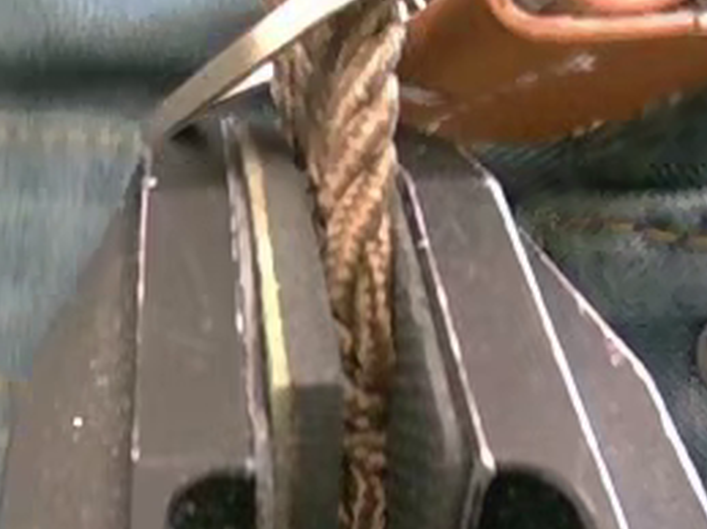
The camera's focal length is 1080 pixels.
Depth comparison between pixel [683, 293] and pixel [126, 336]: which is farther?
pixel [683, 293]
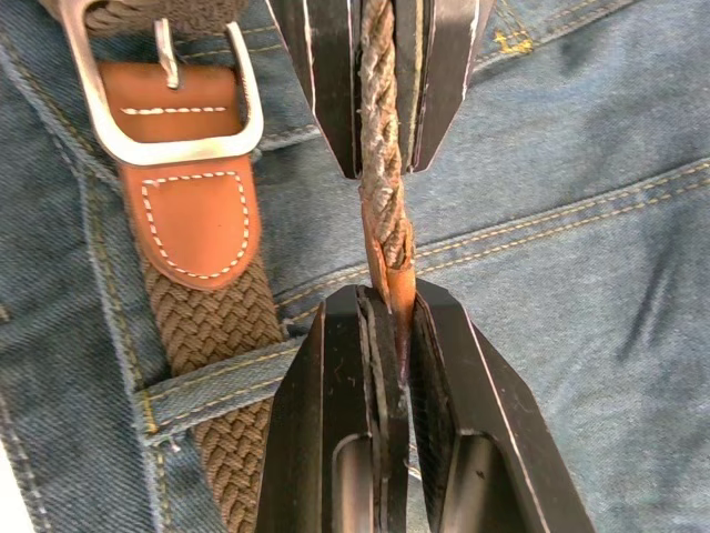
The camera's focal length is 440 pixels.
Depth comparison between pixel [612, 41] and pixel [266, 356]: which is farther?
pixel [612, 41]
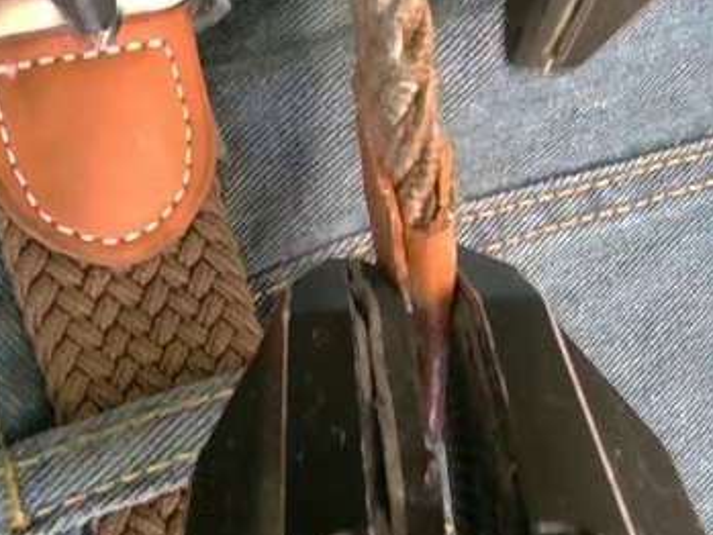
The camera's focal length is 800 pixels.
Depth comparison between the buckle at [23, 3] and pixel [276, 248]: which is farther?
pixel [276, 248]
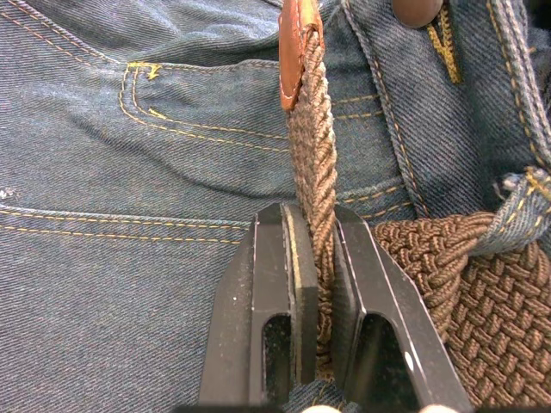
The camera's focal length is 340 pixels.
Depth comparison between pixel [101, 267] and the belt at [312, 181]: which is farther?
pixel [101, 267]
